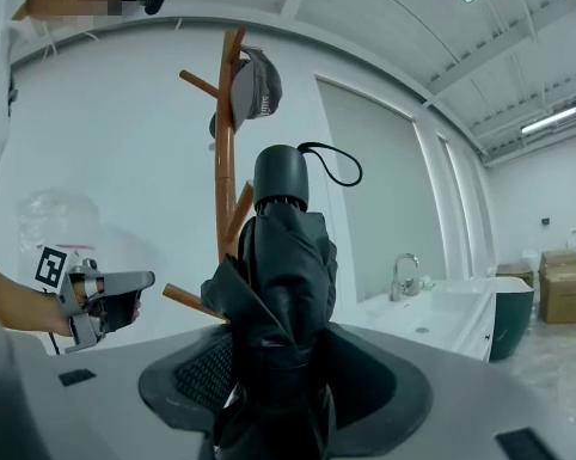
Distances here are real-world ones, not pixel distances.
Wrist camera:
The segment joining the spot at pixel (x=319, y=310) and the spot at pixel (x=209, y=210) has a length of 66.1 centimeters.
The direct distance between the spot at pixel (x=273, y=275) and the spot at pixel (x=182, y=191) works out to 69.2 centimeters.
The camera depth at the spot at pixel (x=228, y=202) is 25.4 centimeters.
